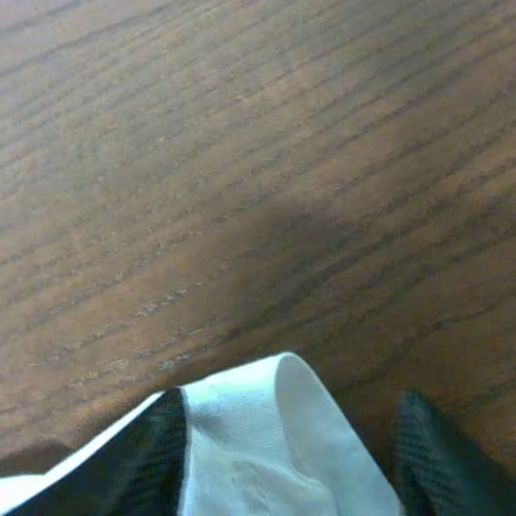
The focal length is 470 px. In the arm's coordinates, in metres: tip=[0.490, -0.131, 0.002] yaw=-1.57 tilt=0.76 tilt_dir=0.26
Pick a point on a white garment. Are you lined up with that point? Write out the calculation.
White garment: at (278, 460)
Going straight down, the gripper lands at: (291, 426)
Gap right in the picture: about -0.002 m
Gap up in the picture: about -0.006 m
Picture right, in the arm's axes = (cos(yaw), sin(yaw)) = (cos(-1.57), sin(-1.57)) = (0.001, -1.000)
Picture up, in the arm's axes = (-sin(yaw), cos(yaw)) = (1.000, 0.001)
Move = gap right * picture right + gap up * picture up = -0.002 * (0.001, -1.000) + (-0.006) * (1.000, 0.001) = (-0.006, 0.002) m
Target = tip + move = (0.490, -0.131) + (-0.006, 0.002) = (0.484, -0.129) m
Distance to move = sqrt((-0.006)^2 + 0.002^2) = 0.006 m
Lined up (within 0.02 m)? 0.006 < 0.02, so yes
